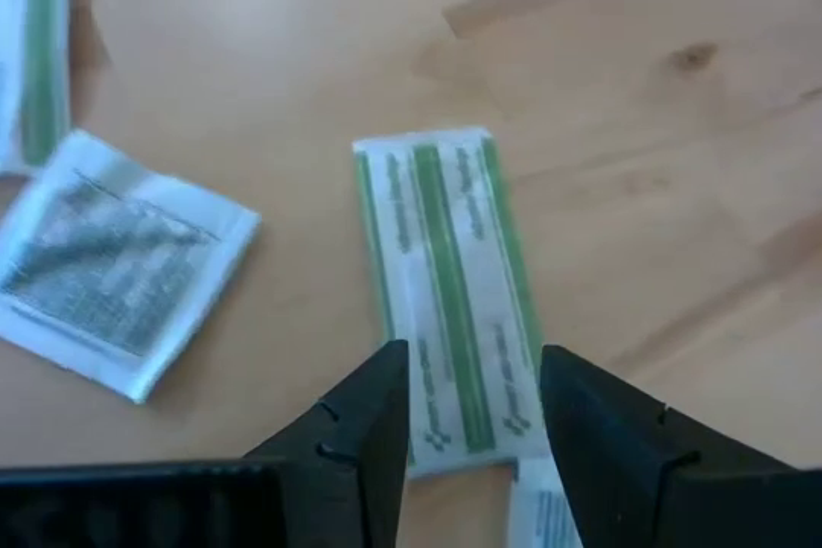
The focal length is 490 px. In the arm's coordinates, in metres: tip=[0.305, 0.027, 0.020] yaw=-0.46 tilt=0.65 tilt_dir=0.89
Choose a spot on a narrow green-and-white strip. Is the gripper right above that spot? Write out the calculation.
Narrow green-and-white strip: pixel (448, 289)
Where the gripper would land: (465, 371)
Gap right in the image ≈ -0.004 m
Gap up in the image ≈ 0.021 m
Image right, in the arm's axes = (cos(yaw), sin(yaw)) = (cos(-0.46), sin(-0.46)) = (0.896, -0.444)
Image up, in the arm's axes = (-sin(yaw), cos(yaw)) = (0.444, 0.896)
Move = gap right × image right + gap up × image up = -0.004 × (0.896, -0.444) + 0.021 × (0.444, 0.896) = (0.006, 0.021) m
New position = tip + move = (0.305, 0.027) + (0.006, 0.021) = (0.311, 0.048) m
Length of the move = √(0.006² + 0.021²) = 0.022 m
Lined up (within 0.02 m)? 0.022 ≥ 0.02, so no
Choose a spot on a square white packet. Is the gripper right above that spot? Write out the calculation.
Square white packet: pixel (105, 267)
Where the gripper would land: (465, 371)
Gap right in the image ≈ -0.091 m
Gap up in the image ≈ 0.025 m
Image right, in the arm's axes = (cos(yaw), sin(yaw)) = (cos(-0.46), sin(-0.46)) = (0.896, -0.444)
Image up, in the arm's axes = (-sin(yaw), cos(yaw)) = (0.444, 0.896)
Move = gap right × image right + gap up × image up = -0.091 × (0.896, -0.444) + 0.025 × (0.444, 0.896) = (-0.070, 0.063) m
New position = tip + move = (0.305, 0.027) + (-0.070, 0.063) = (0.235, 0.090) m
Length of the move = √((-0.070)² + 0.063²) = 0.094 m
Lined up (within 0.02 m)? 0.094 ≥ 0.02, so no
